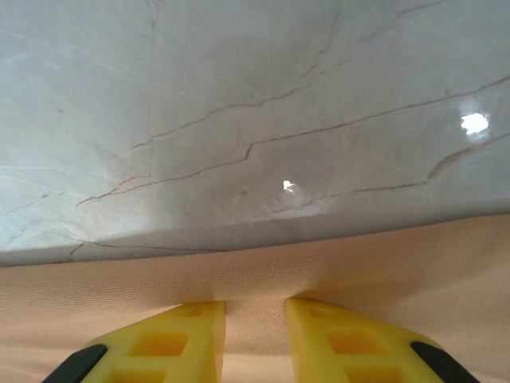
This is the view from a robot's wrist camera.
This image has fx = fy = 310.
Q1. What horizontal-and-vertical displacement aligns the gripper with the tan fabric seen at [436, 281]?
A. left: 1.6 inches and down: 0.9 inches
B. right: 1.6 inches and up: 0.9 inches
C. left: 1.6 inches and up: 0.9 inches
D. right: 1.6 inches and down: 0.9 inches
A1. B

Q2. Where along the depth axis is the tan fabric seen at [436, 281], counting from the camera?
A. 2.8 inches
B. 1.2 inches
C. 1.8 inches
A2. A

